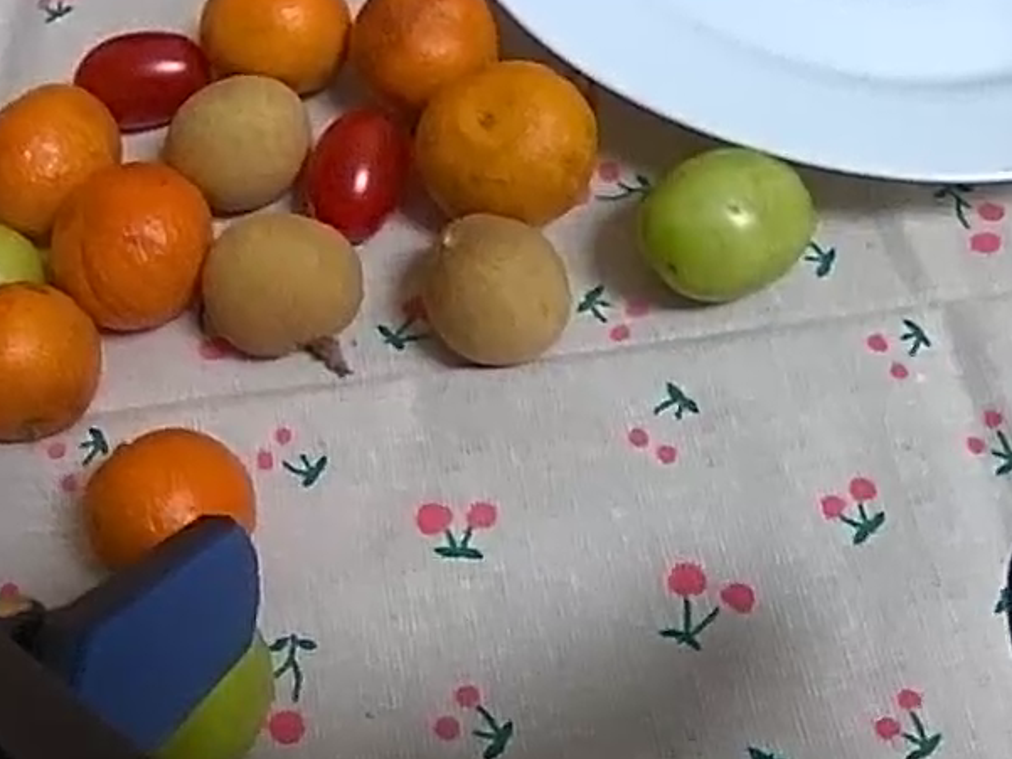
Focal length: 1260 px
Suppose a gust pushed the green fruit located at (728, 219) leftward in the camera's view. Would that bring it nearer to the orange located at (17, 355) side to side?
Yes
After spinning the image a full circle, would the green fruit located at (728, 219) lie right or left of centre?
Right
